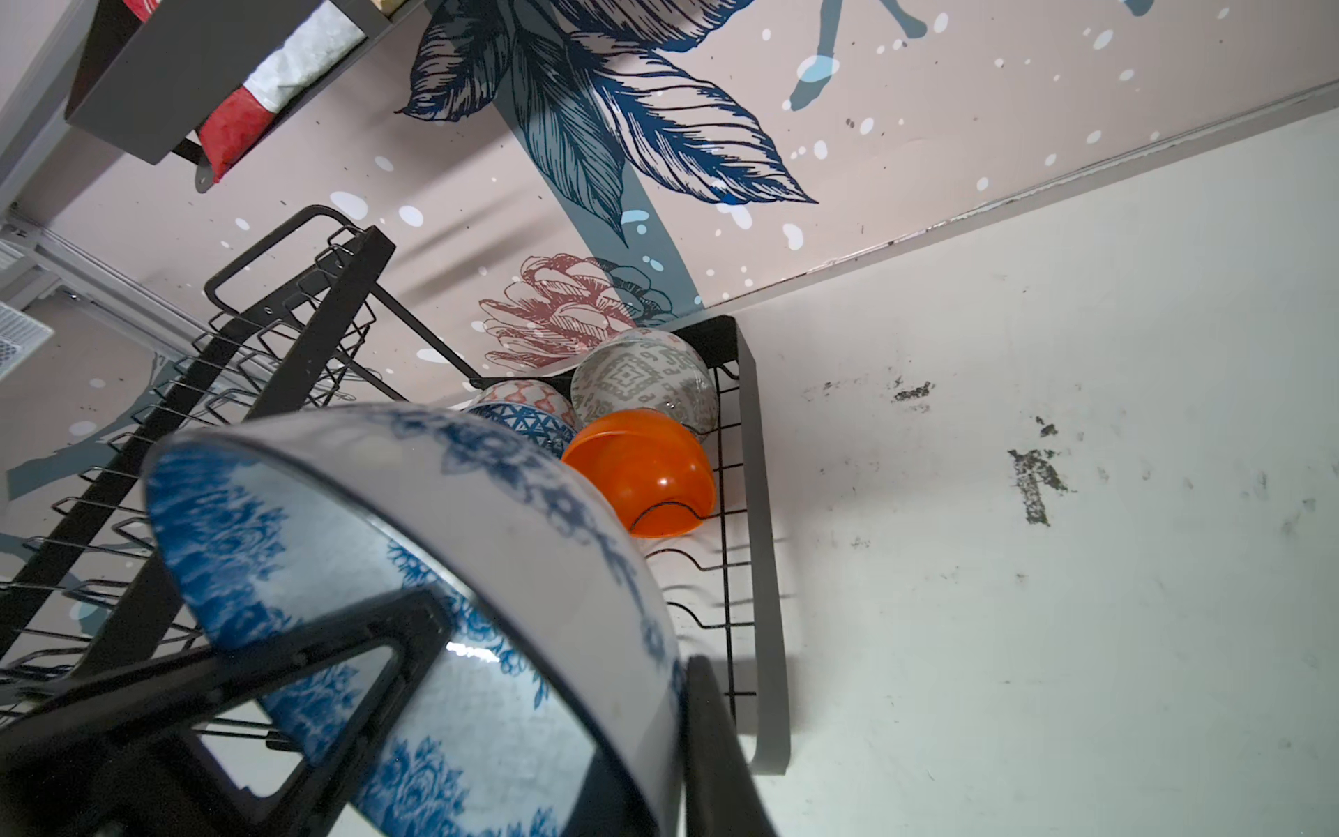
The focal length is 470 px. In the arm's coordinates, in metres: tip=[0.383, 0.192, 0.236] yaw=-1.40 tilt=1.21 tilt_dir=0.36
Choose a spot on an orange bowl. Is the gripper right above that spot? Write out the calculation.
Orange bowl: at (634, 451)
Spot straight below the gripper: (857, 782)
Offset right in the image ≈ -0.092 m
Offset up in the image ≈ 0.170 m
Image right, in the arm's axes = (cos(yaw), sin(yaw)) = (cos(-1.40), sin(-1.40)) = (0.170, -0.985)
Image up, in the arm's axes = (-sin(yaw), cos(yaw)) = (0.985, 0.170)
Move = offset right × image right + offset up × image up = -0.092 × (0.170, -0.985) + 0.170 × (0.985, 0.170) = (0.152, 0.120) m
New position = tip + move = (0.383, 0.192) + (0.152, 0.120) = (0.535, 0.312) m
Distance to move = √(0.152² + 0.120²) = 0.194 m
Lined up (within 0.02 m)? 0.194 ≥ 0.02, so no
